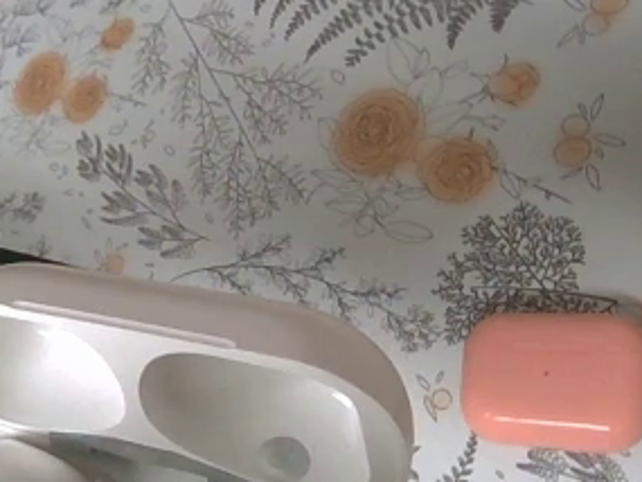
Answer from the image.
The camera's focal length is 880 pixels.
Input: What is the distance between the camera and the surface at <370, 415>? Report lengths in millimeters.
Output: Estimated at 87 millimeters.
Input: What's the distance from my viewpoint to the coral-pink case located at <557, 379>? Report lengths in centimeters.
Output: About 29.0 centimeters from the camera.
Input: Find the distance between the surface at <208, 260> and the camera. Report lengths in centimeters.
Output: Roughly 39.3 centimeters.
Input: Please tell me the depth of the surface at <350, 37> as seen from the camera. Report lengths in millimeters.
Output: Estimated at 400 millimeters.
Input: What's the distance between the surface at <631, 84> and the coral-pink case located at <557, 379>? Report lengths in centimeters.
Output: I get 11.6 centimeters.
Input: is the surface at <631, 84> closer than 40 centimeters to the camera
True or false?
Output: true
